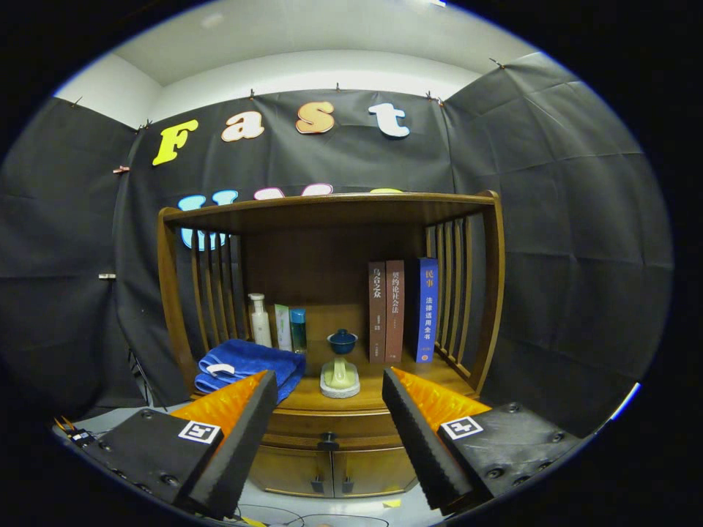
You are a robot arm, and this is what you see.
distance from camera to the dark blue cup @ x=343, y=342? (in meters) Answer: The dark blue cup @ x=343, y=342 has a depth from the camera of 0.547 metres.
I want to know how far the white bottle @ x=258, y=320 is from point x=398, y=110. (in meters) Answer: From the white bottle @ x=258, y=320 to point x=398, y=110 it is 1.591 metres.
From the camera, how far is the folded blue towel @ x=247, y=364? (in meters) Answer: The range from the camera to the folded blue towel @ x=247, y=364 is 0.382 metres.
Given point x=444, y=409 and the drawer @ x=324, y=424, return the one closer to the camera. Answer: From the camera's viewpoint, the closer of point x=444, y=409 and the drawer @ x=324, y=424 is point x=444, y=409.
From this vantage point, how far off is the white bottle @ x=258, y=320? (in meters) Answer: The white bottle @ x=258, y=320 lies at roughly 0.548 metres from the camera.
Tell me the distance from the viewpoint to point x=398, y=110. (in meters) Answer: Relative to the camera, point x=398, y=110 sits at a depth of 1.246 metres.
From this vantage point, how far off is point x=268, y=285? (in meters) Answer: Relative to the camera, point x=268, y=285 sits at a depth of 0.672 metres.
